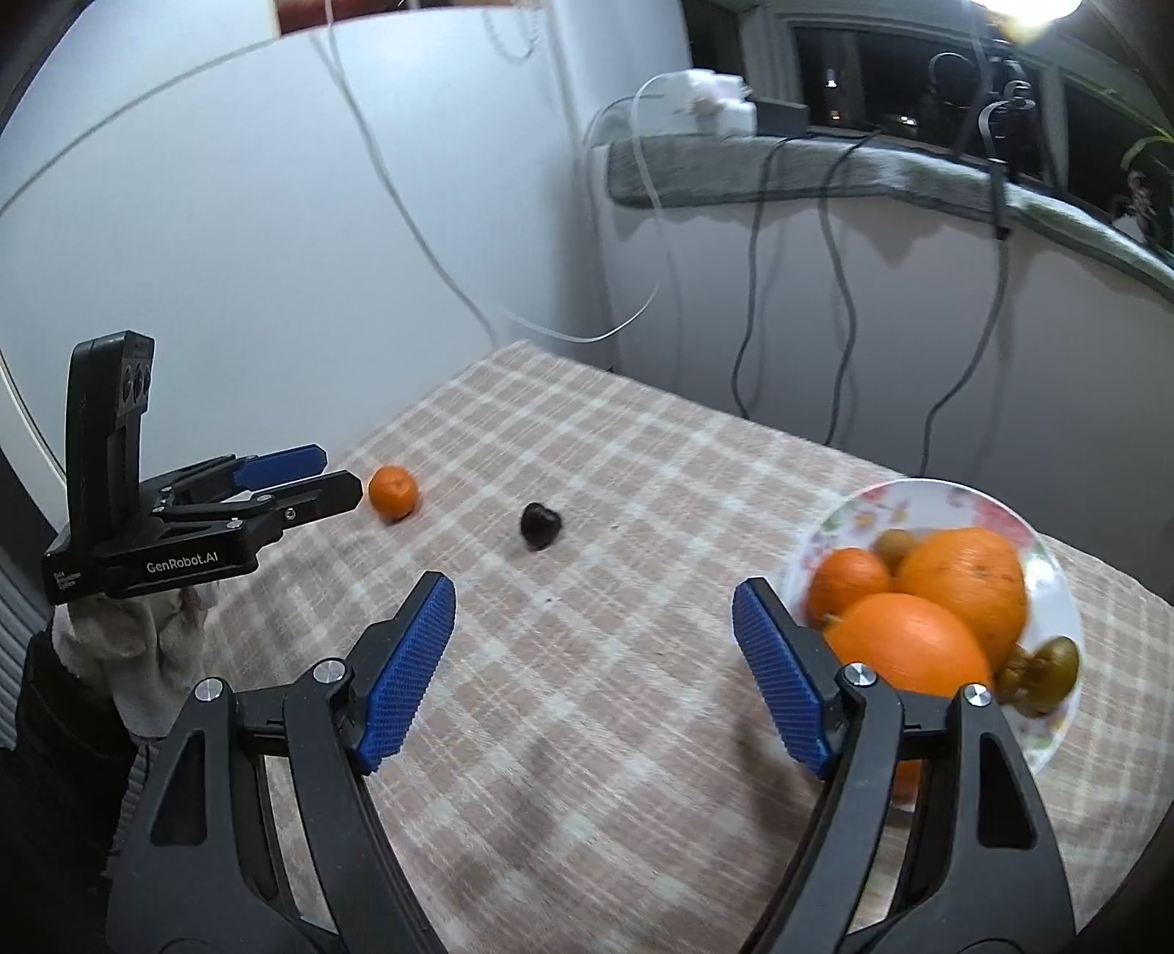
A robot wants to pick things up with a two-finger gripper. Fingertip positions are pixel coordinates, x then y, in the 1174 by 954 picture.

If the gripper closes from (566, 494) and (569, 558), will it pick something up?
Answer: No

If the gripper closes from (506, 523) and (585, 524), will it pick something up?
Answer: Yes

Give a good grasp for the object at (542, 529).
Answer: [[507, 542], [578, 517]]

